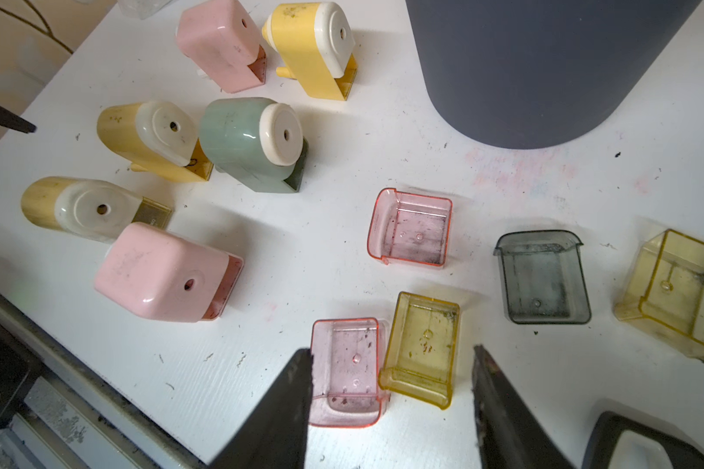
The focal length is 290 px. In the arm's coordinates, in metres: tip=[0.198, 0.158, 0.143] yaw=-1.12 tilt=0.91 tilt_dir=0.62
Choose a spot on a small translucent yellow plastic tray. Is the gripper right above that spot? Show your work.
Small translucent yellow plastic tray: at (421, 344)
Where the gripper would land: (433, 357)
Gap right in the image ≈ -0.008 m
Gap up in the image ≈ 0.008 m
Image right, in the arm's axes = (cos(yaw), sin(yaw)) = (cos(-1.12), sin(-1.12)) = (0.436, -0.900)
Image up, in the arm's axes = (-sin(yaw), cos(yaw)) = (0.900, 0.436)
Move = gap right × image right + gap up × image up = -0.008 × (0.436, -0.900) + 0.008 × (0.900, 0.436) = (0.004, 0.011) m
Goal = tip + move = (0.198, 0.158) + (0.004, 0.011) = (0.202, 0.169) m
Distance to move = √(0.004² + 0.011²) = 0.012 m
Lined up (within 0.02 m)? 0.012 < 0.02, so yes
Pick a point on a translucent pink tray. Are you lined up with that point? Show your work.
Translucent pink tray: at (346, 368)
Where the gripper would land: (433, 357)
Gap right in the image ≈ -0.068 m
Gap up in the image ≈ -0.008 m
Image right, in the arm's axes = (cos(yaw), sin(yaw)) = (cos(-1.12), sin(-1.12)) = (0.436, -0.900)
Image up, in the arm's axes = (-sin(yaw), cos(yaw)) = (0.900, 0.436)
Move = gap right × image right + gap up × image up = -0.068 × (0.436, -0.900) + (-0.008) × (0.900, 0.436) = (-0.037, 0.058) m
Goal = tip + move = (0.198, 0.158) + (-0.037, 0.058) = (0.161, 0.216) m
Distance to move = √((-0.037)² + 0.058²) = 0.069 m
Lined up (within 0.02 m)? 0.069 ≥ 0.02, so no
